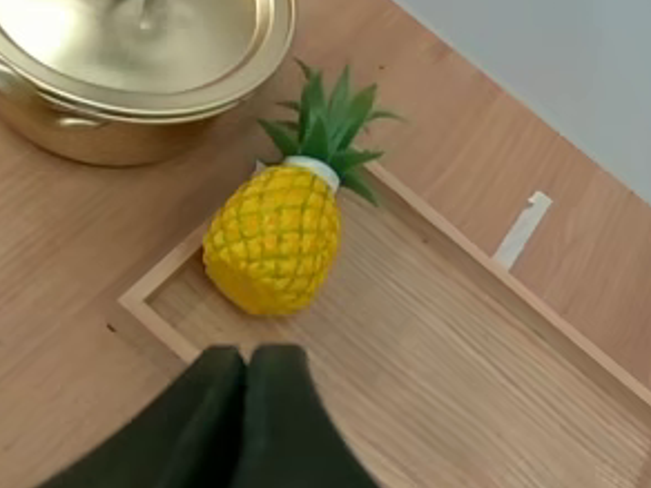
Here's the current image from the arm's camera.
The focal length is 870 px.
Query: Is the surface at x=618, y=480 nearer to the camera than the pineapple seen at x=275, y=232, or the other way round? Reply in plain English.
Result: Of the surface at x=618, y=480 and the pineapple seen at x=275, y=232, the one nearer the lens is the pineapple seen at x=275, y=232.
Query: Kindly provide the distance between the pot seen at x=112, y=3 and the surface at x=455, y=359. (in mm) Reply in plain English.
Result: Going straight from the pot seen at x=112, y=3 to the surface at x=455, y=359 covers 242 mm.
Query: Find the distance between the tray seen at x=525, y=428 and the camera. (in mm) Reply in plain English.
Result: From where the picture was taken, the tray seen at x=525, y=428 is about 440 mm away.
